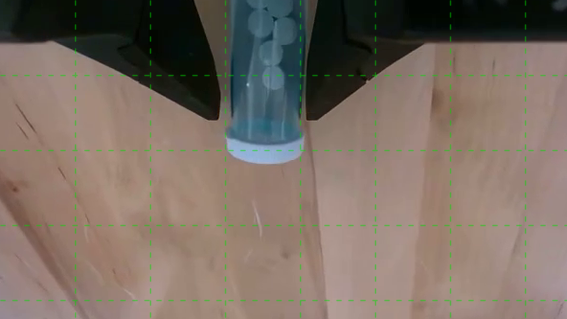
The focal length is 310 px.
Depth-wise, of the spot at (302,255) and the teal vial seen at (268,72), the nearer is the teal vial seen at (268,72).
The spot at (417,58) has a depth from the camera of 10.8 cm.
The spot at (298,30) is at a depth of 9.4 cm.
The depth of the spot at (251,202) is 13.6 cm.
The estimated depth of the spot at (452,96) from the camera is 11.4 cm.
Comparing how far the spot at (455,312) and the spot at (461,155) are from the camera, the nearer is the spot at (461,155).
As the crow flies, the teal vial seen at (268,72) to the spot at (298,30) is 1.6 cm.
